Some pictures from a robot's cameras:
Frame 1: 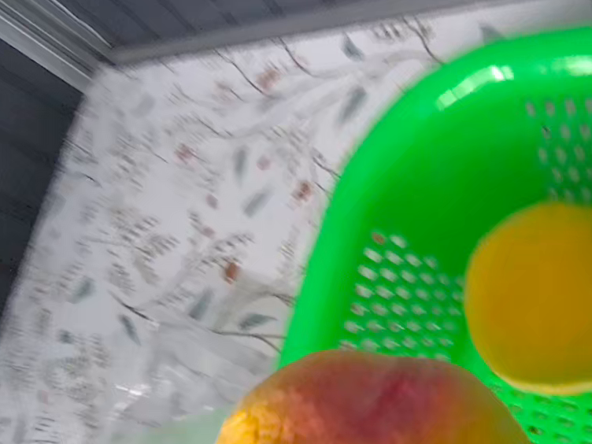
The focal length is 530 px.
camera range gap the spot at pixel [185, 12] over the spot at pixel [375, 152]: 318 millimetres
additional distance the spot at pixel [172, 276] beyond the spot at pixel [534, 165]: 221 millimetres
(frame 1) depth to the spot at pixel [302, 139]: 388 millimetres
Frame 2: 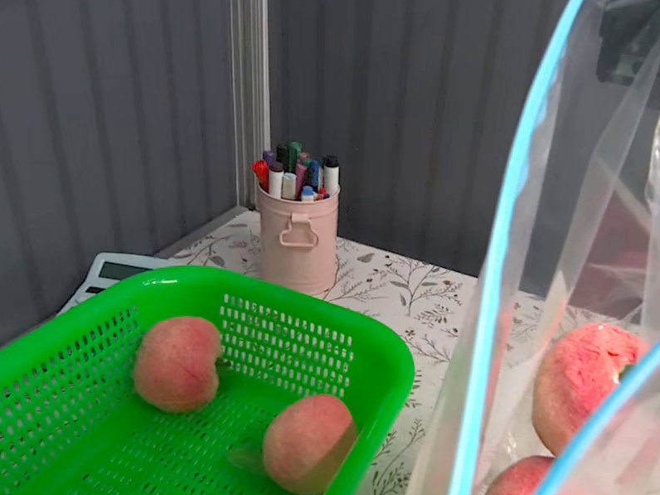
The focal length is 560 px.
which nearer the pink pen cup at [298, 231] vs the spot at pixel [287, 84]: the pink pen cup at [298, 231]
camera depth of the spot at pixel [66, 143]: 632 millimetres
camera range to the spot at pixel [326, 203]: 651 millimetres
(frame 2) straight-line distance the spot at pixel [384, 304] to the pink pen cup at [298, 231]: 133 millimetres
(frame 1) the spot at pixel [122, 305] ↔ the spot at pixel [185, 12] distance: 247 millimetres
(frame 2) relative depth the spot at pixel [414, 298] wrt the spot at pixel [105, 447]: 225 millimetres
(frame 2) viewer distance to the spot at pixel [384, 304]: 680 millimetres
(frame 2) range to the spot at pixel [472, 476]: 83 millimetres
